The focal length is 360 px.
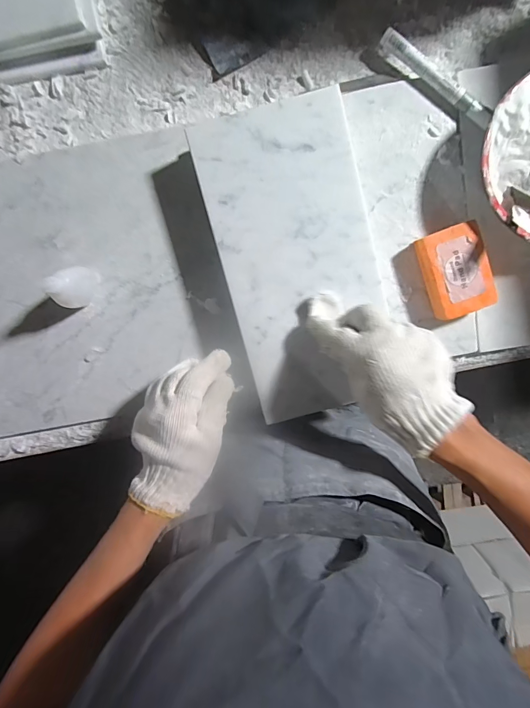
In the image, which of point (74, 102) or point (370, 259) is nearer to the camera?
point (370, 259)

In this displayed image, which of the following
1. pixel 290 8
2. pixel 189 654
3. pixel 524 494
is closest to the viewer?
pixel 189 654

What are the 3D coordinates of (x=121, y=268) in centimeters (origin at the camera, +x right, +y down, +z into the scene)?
(-16.4, -9.8, 41.5)

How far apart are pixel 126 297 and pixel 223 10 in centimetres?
31.9

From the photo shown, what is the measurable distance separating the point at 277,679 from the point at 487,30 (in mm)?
591

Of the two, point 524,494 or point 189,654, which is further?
point 524,494

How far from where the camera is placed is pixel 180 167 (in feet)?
1.317

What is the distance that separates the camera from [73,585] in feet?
1.035

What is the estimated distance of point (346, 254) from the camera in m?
0.365

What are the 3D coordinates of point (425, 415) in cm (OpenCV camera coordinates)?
(12.5, 4.8, 28.3)

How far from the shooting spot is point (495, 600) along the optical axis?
904mm

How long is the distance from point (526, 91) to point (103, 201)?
1.438 ft

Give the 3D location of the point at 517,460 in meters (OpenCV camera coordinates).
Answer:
(0.198, 0.084, 0.285)

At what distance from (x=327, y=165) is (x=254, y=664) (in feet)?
1.241

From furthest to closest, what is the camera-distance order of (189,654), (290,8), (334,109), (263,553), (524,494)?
(290,8) → (334,109) → (524,494) → (263,553) → (189,654)

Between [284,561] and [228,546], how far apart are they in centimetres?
5.7

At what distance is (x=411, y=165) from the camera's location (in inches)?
15.76

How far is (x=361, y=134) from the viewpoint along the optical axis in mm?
398

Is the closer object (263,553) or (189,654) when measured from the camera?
(189,654)

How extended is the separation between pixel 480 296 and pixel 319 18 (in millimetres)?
344

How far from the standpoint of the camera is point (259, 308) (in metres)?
0.371

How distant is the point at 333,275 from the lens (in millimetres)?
365

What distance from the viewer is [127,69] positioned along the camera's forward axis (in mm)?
397
